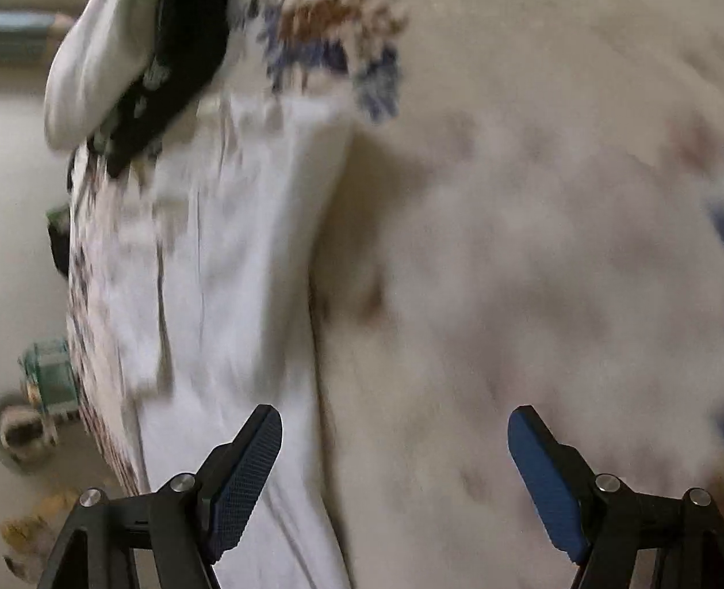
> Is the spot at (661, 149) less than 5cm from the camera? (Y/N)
N
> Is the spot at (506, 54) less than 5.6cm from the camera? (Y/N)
N
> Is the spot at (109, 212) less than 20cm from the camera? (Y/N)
N
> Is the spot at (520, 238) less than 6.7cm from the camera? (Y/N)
N
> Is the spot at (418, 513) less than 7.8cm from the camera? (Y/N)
N
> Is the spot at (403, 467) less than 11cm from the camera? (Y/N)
N
